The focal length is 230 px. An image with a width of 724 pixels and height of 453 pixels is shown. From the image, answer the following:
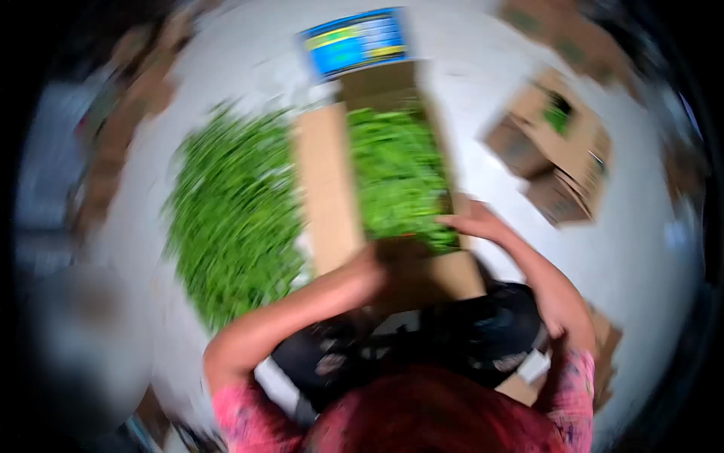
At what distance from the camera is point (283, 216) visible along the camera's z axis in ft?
2.378

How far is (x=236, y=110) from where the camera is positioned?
818 millimetres

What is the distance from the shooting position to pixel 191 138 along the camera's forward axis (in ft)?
2.716

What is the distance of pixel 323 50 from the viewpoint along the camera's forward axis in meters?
0.416

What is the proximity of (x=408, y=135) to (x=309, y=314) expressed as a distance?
38.5 cm

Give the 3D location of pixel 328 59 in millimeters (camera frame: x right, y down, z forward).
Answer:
(-95, -397, 432)

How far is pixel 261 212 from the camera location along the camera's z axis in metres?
0.705

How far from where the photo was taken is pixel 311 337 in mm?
330

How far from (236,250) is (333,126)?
1.733 ft

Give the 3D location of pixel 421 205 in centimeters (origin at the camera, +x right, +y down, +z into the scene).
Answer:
(10.4, -4.6, 45.8)

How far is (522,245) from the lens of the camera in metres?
0.310

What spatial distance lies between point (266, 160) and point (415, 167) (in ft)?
1.897

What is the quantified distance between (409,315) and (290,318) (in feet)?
1.846

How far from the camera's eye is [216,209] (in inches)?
26.87

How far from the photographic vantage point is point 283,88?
2.666ft

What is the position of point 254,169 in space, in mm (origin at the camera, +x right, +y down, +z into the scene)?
(-410, -211, 739)
